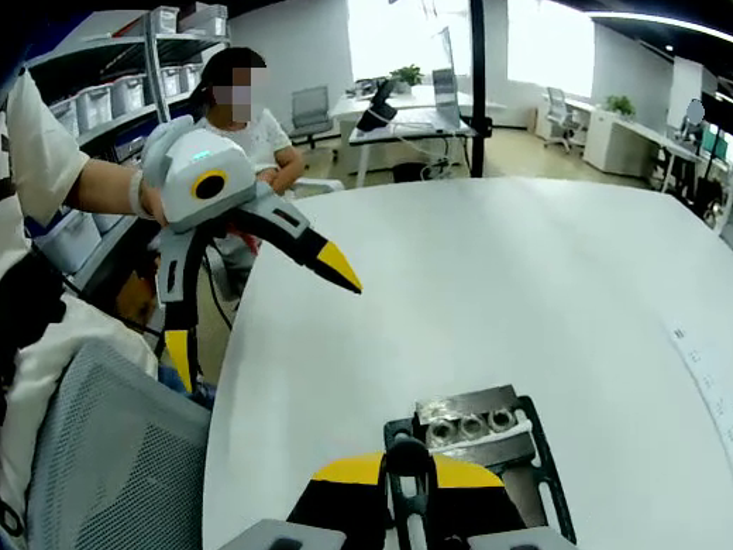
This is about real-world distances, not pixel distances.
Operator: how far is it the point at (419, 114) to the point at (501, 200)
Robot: The point at (419, 114) and the point at (501, 200) sit about 40.4 centimetres from each other.
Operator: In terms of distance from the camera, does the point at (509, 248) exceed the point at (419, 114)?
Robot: Nope
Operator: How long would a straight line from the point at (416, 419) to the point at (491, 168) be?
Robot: The point at (416, 419) and the point at (491, 168) are 299.8 centimetres apart.
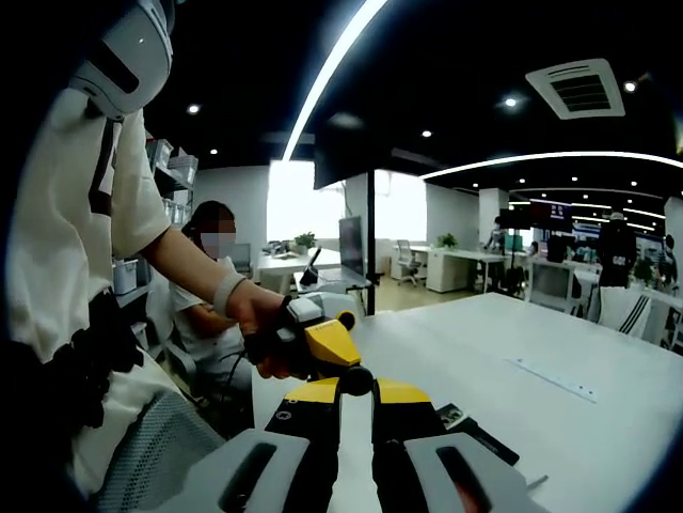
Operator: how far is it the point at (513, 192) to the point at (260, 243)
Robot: The point at (513, 192) and the point at (260, 243) sit about 660.2 centimetres from each other.
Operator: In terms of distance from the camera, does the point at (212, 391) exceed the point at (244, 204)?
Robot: Nope
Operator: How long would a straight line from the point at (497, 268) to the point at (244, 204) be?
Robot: The point at (497, 268) and the point at (244, 204) are 484.1 centimetres apart.
